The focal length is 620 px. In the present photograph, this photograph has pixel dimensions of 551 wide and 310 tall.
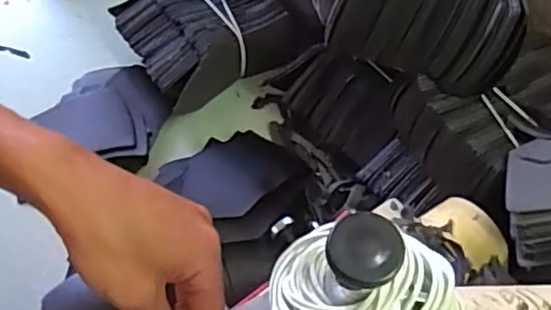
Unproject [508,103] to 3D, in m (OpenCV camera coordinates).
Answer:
(0.172, -0.037, 0.468)

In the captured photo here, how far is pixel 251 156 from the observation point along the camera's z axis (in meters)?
0.592

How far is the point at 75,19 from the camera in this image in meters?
0.716

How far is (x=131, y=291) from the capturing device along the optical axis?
314 millimetres

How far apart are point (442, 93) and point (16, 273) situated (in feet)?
1.319

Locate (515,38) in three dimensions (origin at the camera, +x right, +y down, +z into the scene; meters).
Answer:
(0.164, -0.080, 0.436)

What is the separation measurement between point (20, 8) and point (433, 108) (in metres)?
0.512

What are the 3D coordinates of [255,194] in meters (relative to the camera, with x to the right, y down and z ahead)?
(-0.018, 0.036, 0.549)

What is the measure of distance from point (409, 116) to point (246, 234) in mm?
166

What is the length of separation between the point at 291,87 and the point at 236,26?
0.081 meters

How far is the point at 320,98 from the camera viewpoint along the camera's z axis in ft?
1.947

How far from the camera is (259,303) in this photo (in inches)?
15.61

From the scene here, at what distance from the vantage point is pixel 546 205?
39.1cm

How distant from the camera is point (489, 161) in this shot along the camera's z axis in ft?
1.433

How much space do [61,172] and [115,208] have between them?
3.2cm

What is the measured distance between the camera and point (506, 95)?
18.56 inches

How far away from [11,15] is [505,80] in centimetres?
55.4

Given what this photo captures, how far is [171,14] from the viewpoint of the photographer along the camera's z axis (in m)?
0.618
